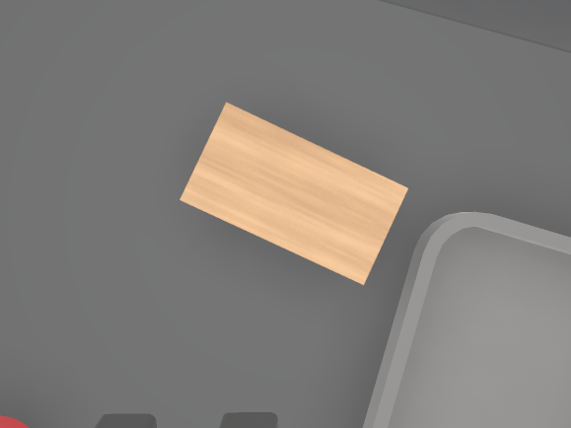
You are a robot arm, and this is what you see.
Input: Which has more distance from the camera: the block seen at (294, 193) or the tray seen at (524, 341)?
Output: I think the tray.
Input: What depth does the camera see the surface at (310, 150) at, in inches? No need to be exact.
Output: It's 10 in away.
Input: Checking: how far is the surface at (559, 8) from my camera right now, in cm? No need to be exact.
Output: 94 cm, roughly.
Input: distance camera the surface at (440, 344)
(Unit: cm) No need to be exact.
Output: The depth is 32 cm.
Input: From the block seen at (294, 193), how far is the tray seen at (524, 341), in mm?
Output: About 162 mm, straight-line.
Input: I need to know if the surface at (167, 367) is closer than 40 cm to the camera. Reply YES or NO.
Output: YES
